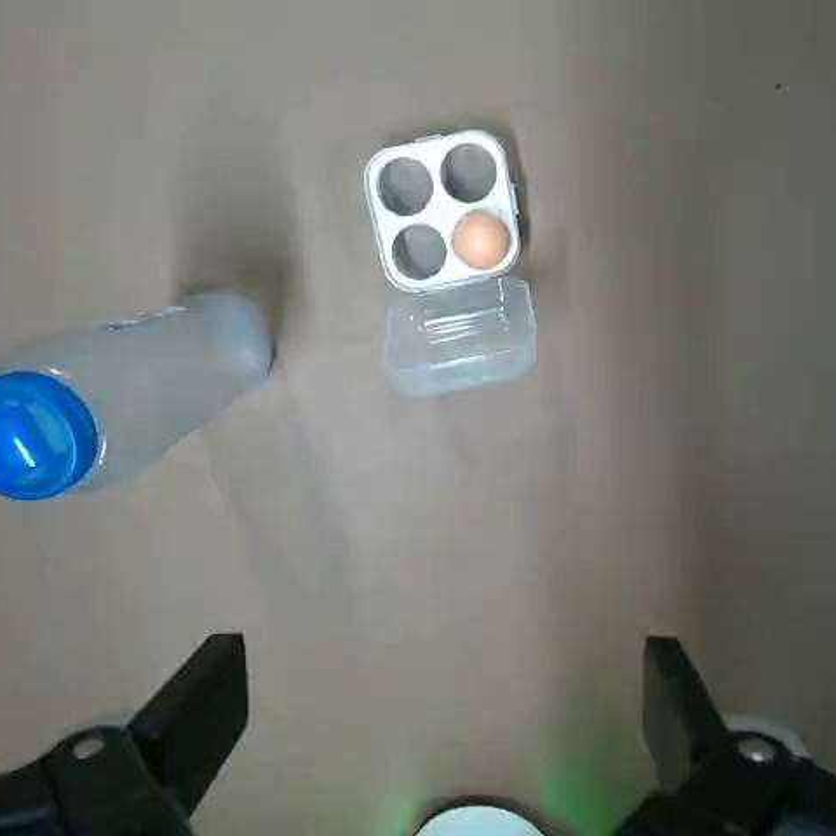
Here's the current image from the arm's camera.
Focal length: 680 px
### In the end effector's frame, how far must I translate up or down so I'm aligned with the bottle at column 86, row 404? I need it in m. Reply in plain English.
In the tool frame, the vertical correction needed to align with the bottle at column 86, row 404 is 0.039m up.

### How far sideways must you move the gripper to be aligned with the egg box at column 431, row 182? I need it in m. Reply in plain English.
Centering the tool tip on the egg box at column 431, row 182 calls for a sideways translation of 0.038m to the left.

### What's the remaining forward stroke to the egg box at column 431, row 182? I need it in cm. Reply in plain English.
To be level with the egg box at column 431, row 182, the gripper must still advance 36.2cm.

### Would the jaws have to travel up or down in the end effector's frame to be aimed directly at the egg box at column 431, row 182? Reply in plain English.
In the gripper's own frame, the vertical direction toward the egg box at column 431, row 182 is up.

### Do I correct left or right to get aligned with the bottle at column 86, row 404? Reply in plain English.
To bring the tool in line with the bottle at column 86, row 404, nudge it left.

